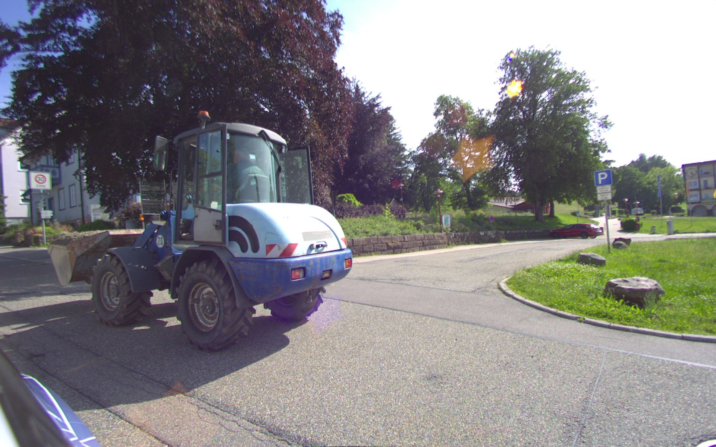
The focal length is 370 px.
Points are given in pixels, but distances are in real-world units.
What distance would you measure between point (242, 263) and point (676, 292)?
710cm

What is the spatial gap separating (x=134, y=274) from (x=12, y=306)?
3702 mm

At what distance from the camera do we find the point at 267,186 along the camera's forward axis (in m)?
4.52

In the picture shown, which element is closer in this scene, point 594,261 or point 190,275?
point 190,275

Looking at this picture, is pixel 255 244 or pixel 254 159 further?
pixel 254 159

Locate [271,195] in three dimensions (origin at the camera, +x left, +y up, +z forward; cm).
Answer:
(101, 32, 464)

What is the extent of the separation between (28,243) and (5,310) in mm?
16897

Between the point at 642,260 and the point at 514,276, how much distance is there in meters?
4.21

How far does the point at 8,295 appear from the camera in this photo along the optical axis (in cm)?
751

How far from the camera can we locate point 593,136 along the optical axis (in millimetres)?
42191

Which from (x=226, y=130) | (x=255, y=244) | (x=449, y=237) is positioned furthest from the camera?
(x=449, y=237)

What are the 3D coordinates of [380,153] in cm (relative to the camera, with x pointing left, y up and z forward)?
(-433, 1046, 5823)

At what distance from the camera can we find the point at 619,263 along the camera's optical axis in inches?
377

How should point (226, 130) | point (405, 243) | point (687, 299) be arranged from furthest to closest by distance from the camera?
1. point (405, 243)
2. point (687, 299)
3. point (226, 130)

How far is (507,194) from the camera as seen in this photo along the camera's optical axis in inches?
1567

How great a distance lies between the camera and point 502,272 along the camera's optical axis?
9595mm

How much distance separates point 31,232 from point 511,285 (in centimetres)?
2349

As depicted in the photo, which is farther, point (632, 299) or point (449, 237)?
point (449, 237)

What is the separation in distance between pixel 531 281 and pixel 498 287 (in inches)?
27.3

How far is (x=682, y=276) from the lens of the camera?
7.69 meters

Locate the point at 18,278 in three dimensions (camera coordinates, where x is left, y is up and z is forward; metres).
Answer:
(8.93, -1.46, 9.94)

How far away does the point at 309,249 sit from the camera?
3.90 metres

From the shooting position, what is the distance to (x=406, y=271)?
35.1 feet
